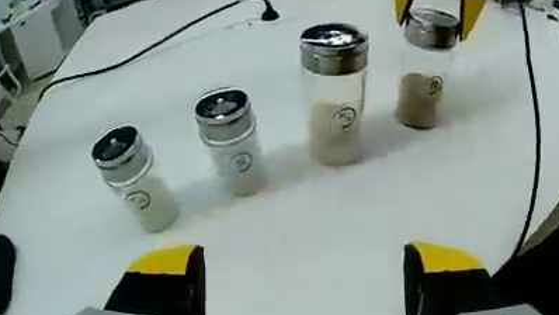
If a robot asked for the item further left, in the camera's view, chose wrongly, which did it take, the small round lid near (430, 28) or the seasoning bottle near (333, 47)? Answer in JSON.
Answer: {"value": "the small round lid"}
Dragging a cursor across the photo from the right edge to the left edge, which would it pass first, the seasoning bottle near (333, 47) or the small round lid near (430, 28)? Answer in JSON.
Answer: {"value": "the small round lid"}
